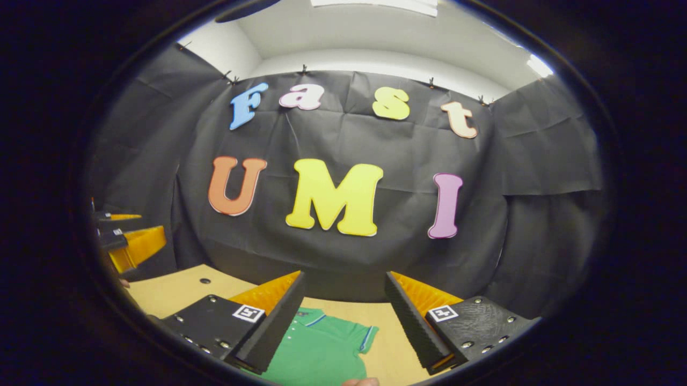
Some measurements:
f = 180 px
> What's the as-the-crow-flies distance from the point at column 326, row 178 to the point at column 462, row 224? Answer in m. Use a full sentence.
The actual distance between the point at column 326, row 178 and the point at column 462, row 224 is close to 0.645 metres.
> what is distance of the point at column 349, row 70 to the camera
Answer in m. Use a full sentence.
The point at column 349, row 70 sits 0.795 metres from the camera.
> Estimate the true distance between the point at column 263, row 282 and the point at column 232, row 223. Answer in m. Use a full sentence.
The distance from the point at column 263, row 282 to the point at column 232, row 223 is 0.321 metres.
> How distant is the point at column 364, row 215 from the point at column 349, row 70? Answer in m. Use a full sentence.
distance from the point at column 349, row 70 to the point at column 364, row 215 is roughly 1.000 metres
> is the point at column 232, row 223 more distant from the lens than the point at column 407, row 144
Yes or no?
no
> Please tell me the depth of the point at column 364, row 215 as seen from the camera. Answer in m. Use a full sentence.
In this image, the depth of the point at column 364, row 215 is roughly 0.651 metres.
